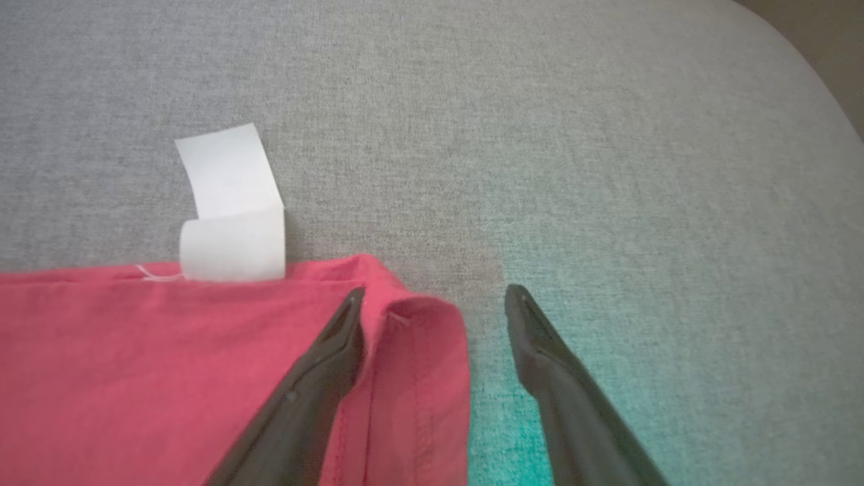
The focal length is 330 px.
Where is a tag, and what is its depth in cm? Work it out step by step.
Pixel: (233, 223)
Edge pixels: (196, 204), (282, 201)
Span in pixels = √((282 - 196)² + (204 - 201)²) = 86 px
Actual span ≈ 2.7 cm
Distance from the camera = focal length × actual span / span in pixels = 330 × 2.7 / 86 = 10.4 cm
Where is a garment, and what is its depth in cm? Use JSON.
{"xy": [136, 352], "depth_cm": 8.7}
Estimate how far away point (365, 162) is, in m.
0.121
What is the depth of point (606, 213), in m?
0.130
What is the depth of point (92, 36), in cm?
12.6
